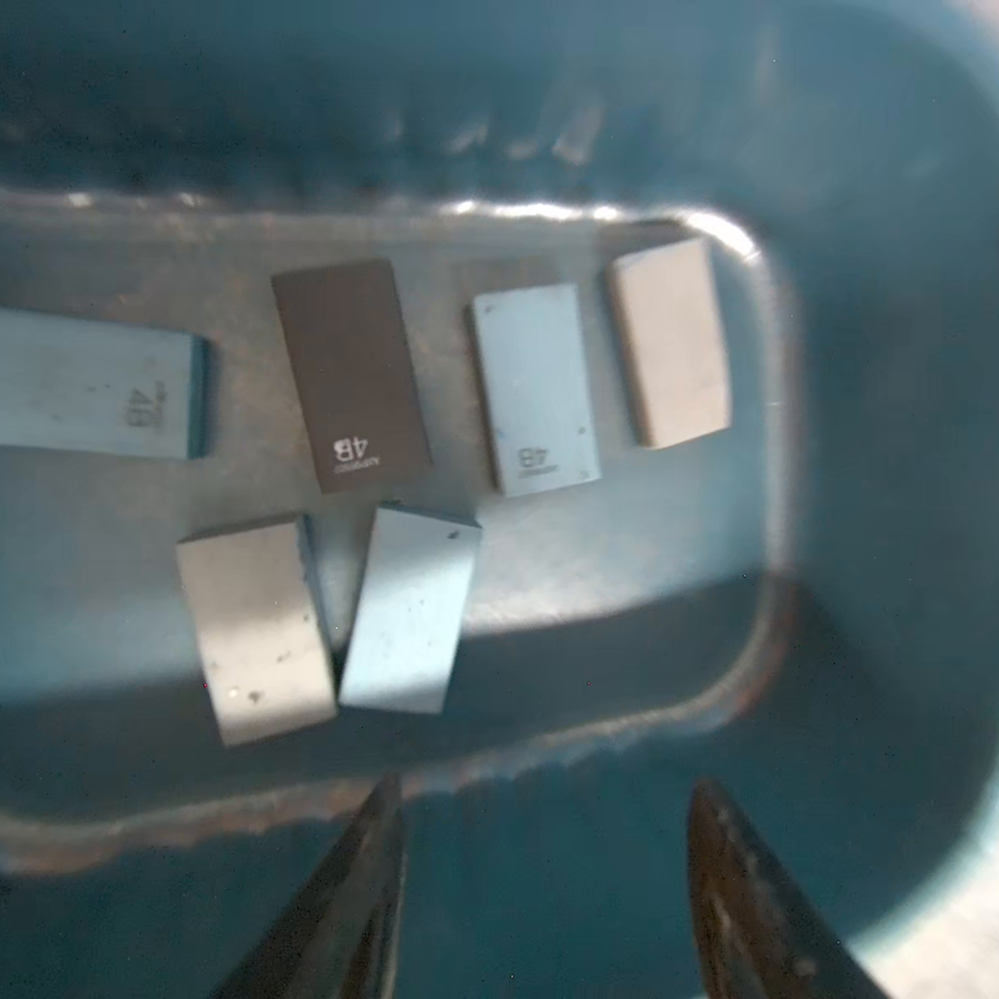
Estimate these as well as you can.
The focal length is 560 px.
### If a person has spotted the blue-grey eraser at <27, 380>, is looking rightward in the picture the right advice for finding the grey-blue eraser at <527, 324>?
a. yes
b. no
a

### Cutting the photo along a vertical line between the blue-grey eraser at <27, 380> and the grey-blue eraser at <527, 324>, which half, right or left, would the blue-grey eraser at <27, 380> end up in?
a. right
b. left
b

